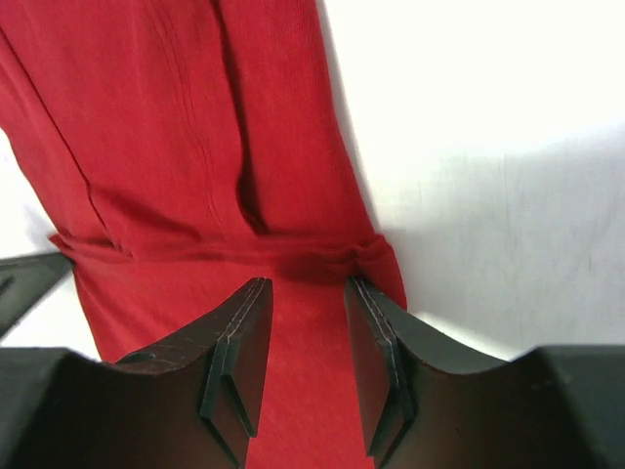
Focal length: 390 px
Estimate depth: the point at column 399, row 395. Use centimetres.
6.8 centimetres

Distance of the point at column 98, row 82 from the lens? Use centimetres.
18.6 centimetres

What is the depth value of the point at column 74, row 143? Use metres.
0.216 metres

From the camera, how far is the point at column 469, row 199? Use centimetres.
11.7 centimetres

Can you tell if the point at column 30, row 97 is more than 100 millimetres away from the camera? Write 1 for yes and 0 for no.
1

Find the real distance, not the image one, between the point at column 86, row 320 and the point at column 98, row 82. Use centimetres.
23.2 centimetres

